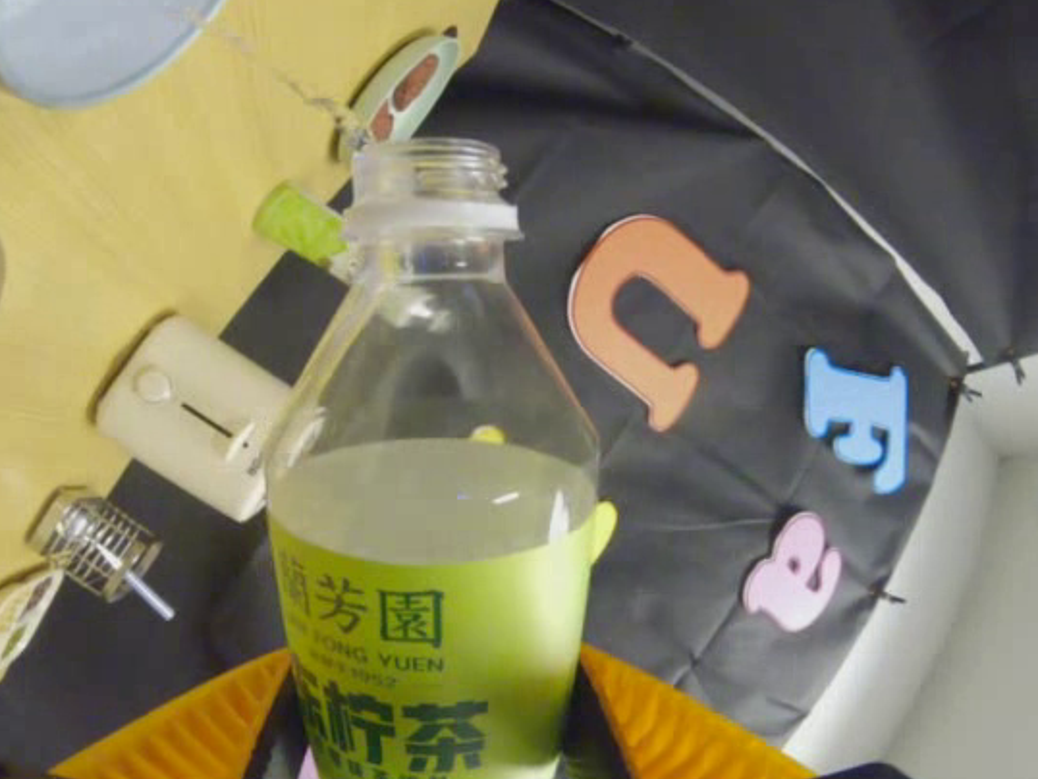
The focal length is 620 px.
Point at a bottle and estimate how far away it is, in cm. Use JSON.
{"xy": [431, 456], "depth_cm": 9.2}
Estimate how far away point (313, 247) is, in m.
0.558
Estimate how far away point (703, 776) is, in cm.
7.7
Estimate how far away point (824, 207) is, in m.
1.007
